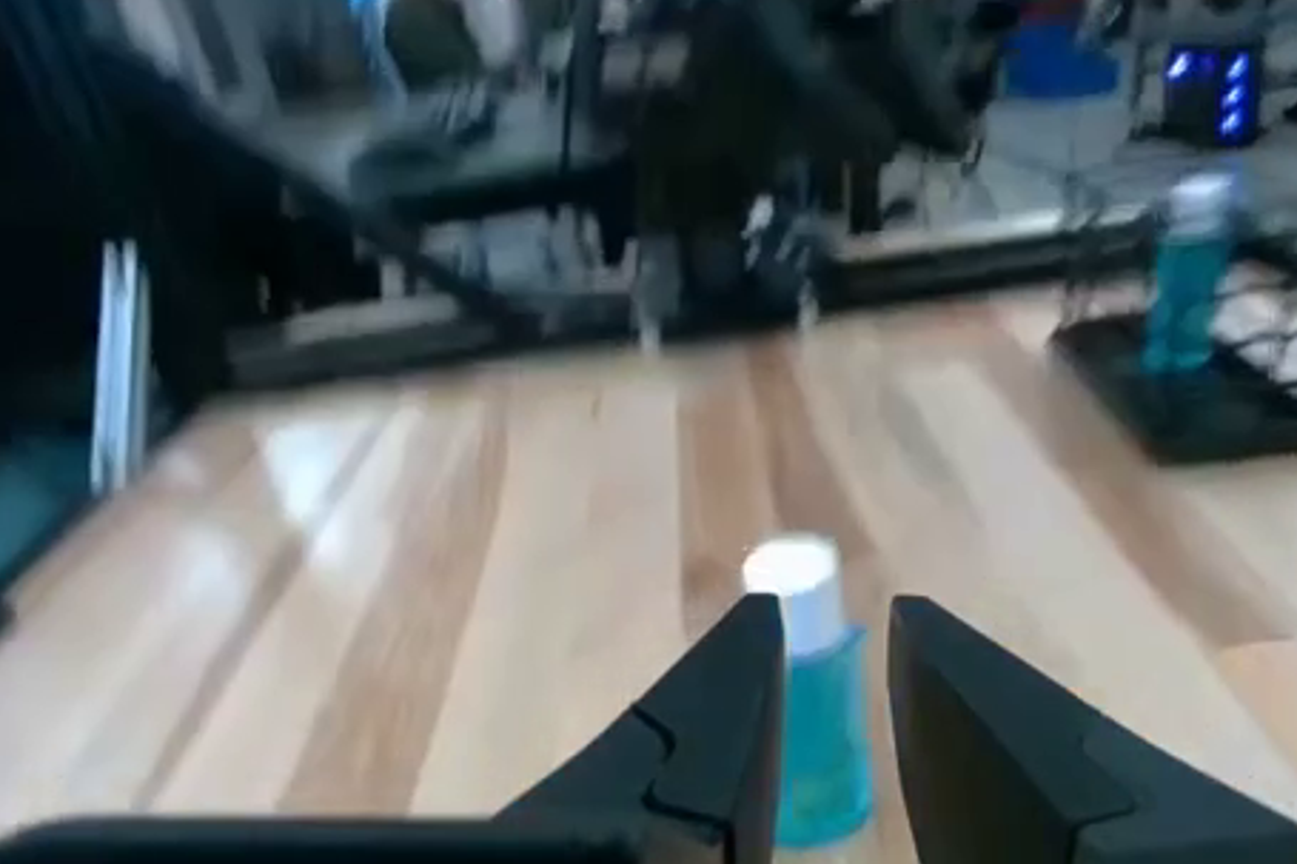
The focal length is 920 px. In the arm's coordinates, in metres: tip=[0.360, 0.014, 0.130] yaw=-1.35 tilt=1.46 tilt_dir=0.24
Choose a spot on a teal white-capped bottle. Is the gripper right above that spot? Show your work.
Teal white-capped bottle: pixel (1192, 258)
Where the gripper would land: below the image
Error right in the image ≈ 0.196 m
Error up in the image ≈ 0.352 m
Image right, in the arm's axes = (cos(yaw), sin(yaw)) = (cos(-1.35), sin(-1.35)) = (0.219, -0.976)
Image up, in the arm's axes = (-sin(yaw), cos(yaw)) = (0.976, 0.219)
Move = error right × image right + error up × image up = 0.196 × (0.219, -0.976) + 0.352 × (0.976, 0.219) = (0.386, -0.114) m
Target = tip + move = (0.360, 0.014) + (0.386, -0.114) = (0.746, -0.100) m
Distance to move = √(0.386² + (-0.114)²) = 0.402 m
Lined up (within 0.02 m)? 0.402 ≥ 0.02, so no
